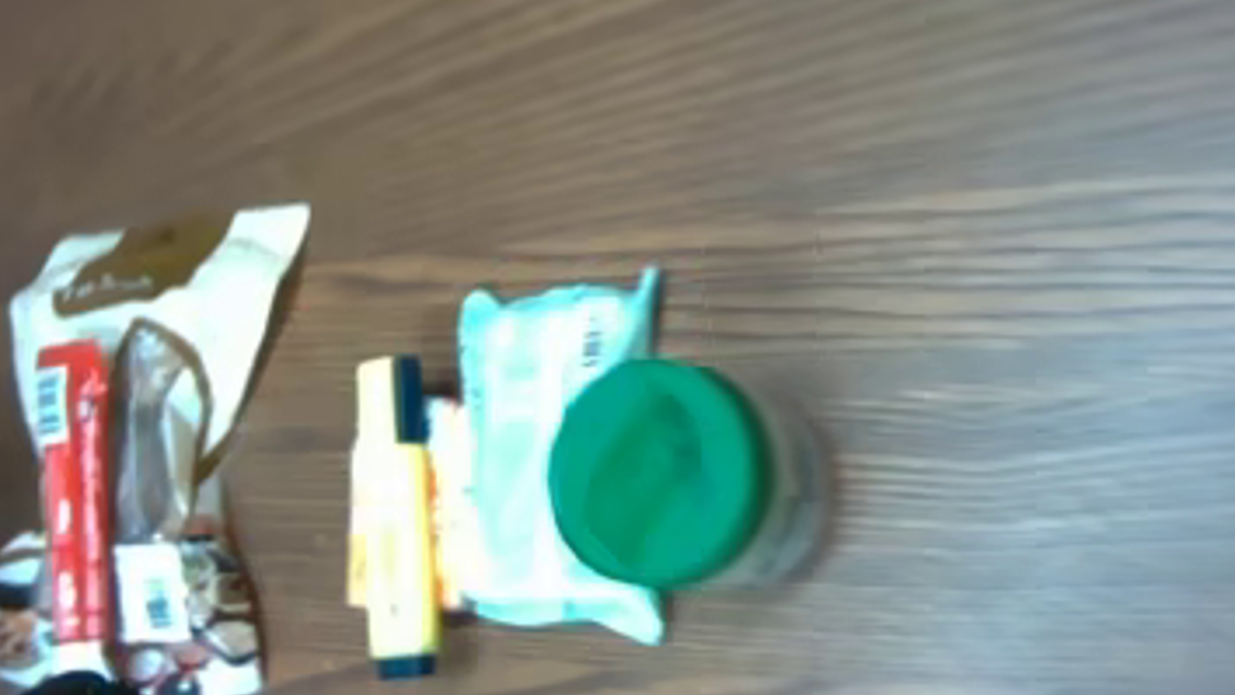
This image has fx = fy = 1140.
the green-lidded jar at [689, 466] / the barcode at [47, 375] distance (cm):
31.8
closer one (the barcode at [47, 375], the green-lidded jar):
green-lidded jar
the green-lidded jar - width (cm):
6.1
